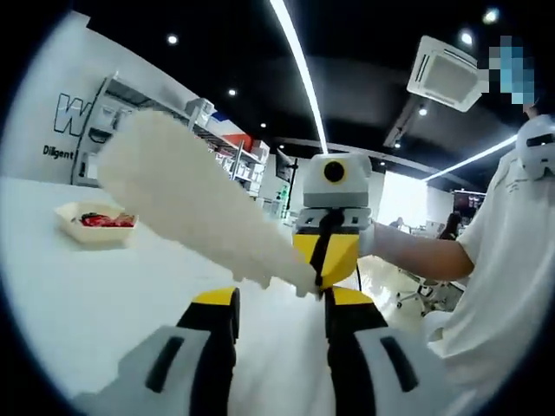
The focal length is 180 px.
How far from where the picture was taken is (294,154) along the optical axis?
5.566 meters

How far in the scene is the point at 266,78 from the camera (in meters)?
2.533

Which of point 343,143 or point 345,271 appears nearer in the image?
point 345,271

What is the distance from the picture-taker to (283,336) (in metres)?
0.152

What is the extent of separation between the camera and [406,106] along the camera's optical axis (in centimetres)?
225.0

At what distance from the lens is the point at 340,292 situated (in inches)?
3.71

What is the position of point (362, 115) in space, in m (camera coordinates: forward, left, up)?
(3.065, -1.612, 1.854)

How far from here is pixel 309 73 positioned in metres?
1.869

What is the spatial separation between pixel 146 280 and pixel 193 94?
3.580m

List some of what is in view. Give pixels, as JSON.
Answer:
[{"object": "white shirt", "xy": [503, 277]}, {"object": "white table", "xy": [78, 295]}, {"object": "shallow beige tray", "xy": [76, 230]}]

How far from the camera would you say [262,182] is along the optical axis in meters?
4.998

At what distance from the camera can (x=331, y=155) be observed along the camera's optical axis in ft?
0.659

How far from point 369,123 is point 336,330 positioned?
411.5 centimetres

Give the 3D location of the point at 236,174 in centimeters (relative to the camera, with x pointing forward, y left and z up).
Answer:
(368.5, 93.1, 70.4)

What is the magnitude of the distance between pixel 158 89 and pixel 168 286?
3.133m

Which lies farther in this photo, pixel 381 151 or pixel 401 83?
pixel 381 151

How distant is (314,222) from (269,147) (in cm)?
533.8

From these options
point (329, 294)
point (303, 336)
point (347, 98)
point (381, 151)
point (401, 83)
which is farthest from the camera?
point (381, 151)
